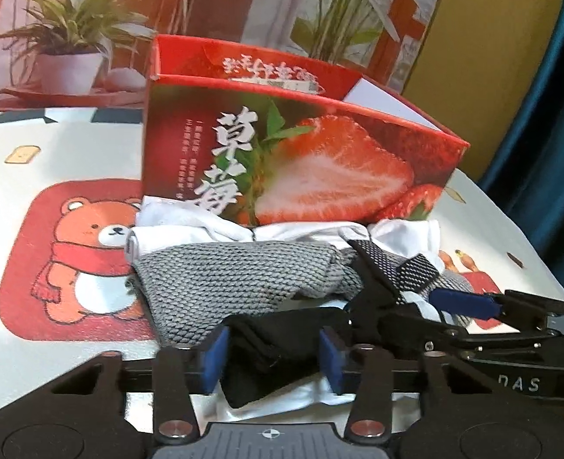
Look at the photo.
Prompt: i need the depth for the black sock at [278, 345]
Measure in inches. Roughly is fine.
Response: The black sock at [278, 345] sits about 5 in away.

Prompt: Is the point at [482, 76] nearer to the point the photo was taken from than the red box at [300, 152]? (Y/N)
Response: N

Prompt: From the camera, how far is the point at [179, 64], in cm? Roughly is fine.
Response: About 35 cm.

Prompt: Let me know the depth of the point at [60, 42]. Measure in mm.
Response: It's about 411 mm away.

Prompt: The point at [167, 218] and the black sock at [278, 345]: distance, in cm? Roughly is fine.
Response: Somewhere around 12 cm.

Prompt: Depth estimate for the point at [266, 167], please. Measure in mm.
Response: The point at [266, 167] sits about 232 mm away.

